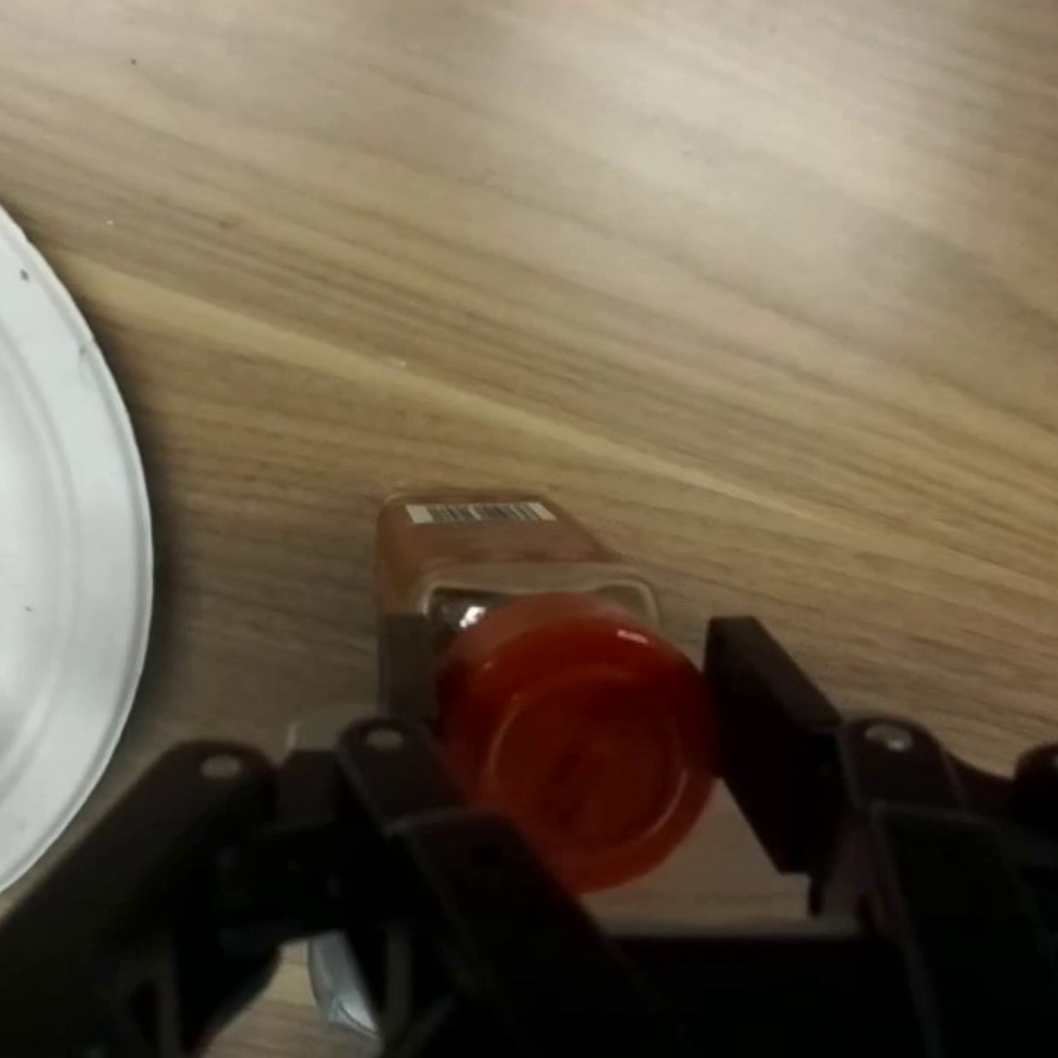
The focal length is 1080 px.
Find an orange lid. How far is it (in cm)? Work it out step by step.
Location: (570, 692)
Edges: (473, 628), (689, 830)
Size in pixels = √((689 − 473)² + (830 − 628)²) = 296 px
Physical size ≈ 4.4 cm
Depth = focal length × physical size / size in pixels = 1080 × 4.4 / 296 = 16.1 cm
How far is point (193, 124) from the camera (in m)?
0.237
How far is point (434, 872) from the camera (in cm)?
9.4
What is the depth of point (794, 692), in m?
0.139
